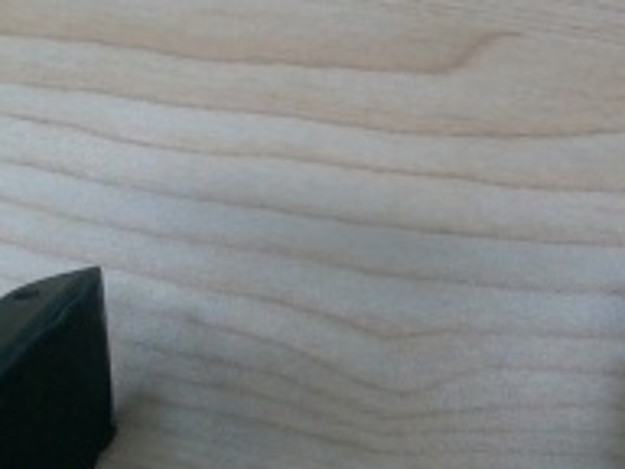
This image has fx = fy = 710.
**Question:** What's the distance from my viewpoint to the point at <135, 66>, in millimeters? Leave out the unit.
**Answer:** 135

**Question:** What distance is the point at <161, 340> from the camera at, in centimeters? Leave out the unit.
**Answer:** 10.7

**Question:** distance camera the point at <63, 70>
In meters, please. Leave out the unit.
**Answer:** 0.135

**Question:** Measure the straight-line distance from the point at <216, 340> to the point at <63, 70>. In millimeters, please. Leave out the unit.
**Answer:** 64

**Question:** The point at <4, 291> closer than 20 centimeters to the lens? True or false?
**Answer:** true

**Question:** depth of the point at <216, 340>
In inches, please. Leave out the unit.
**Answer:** 4.2

